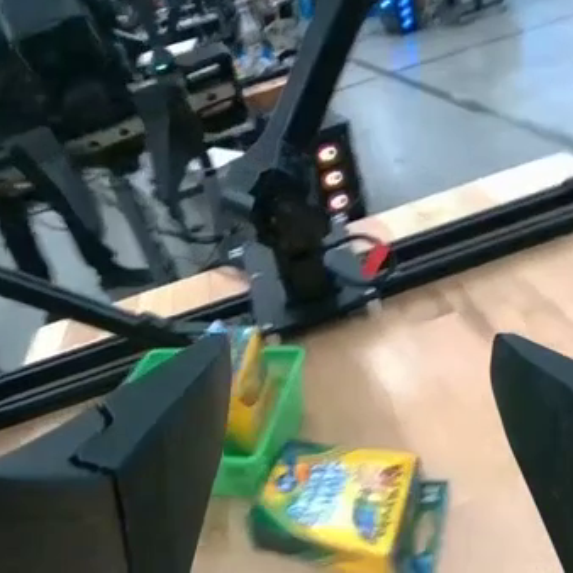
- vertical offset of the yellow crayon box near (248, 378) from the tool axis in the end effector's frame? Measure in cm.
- You'd move 15.6cm down.
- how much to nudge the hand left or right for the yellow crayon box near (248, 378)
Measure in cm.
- Estimate: 5.9cm left.
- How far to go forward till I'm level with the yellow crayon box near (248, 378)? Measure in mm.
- Roughly 239mm.
